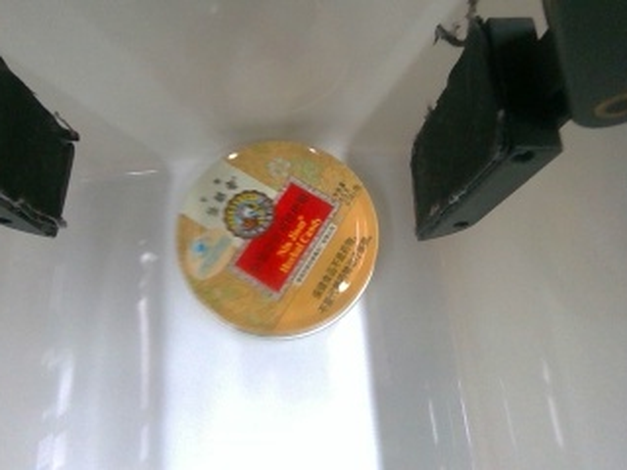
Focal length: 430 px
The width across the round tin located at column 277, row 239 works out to 6.6 centimetres.
